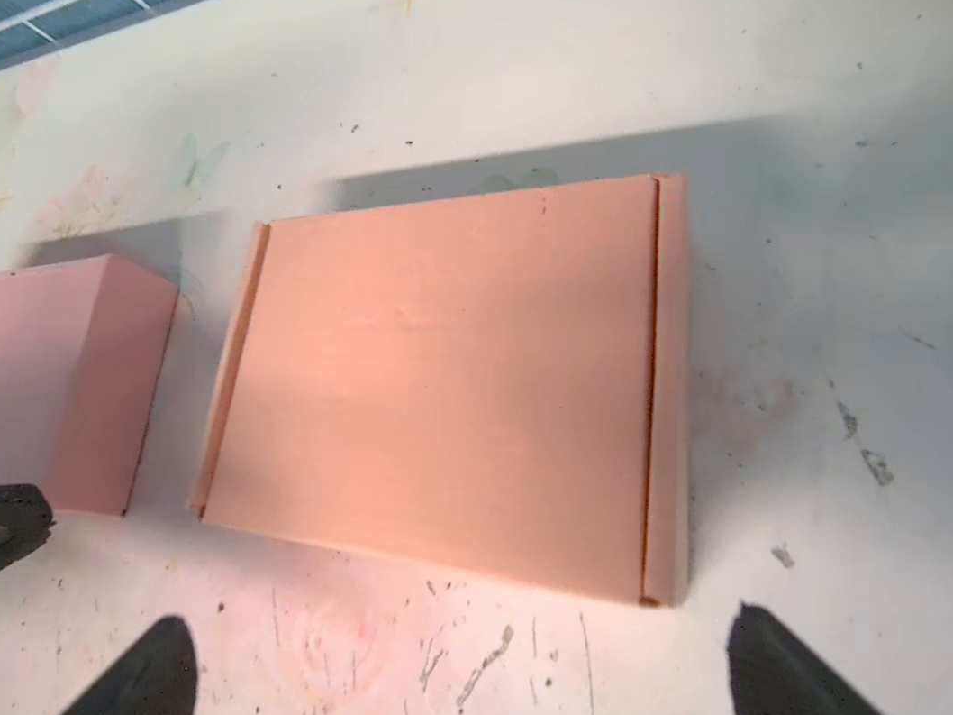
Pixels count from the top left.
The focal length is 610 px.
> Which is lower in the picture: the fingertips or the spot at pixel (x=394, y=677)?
the spot at pixel (x=394, y=677)
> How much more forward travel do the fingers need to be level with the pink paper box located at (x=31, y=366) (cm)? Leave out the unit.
17.1
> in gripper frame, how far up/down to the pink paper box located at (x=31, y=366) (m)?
down by 0.062
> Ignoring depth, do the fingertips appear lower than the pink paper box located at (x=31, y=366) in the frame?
yes
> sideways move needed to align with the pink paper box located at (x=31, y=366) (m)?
left by 0.186
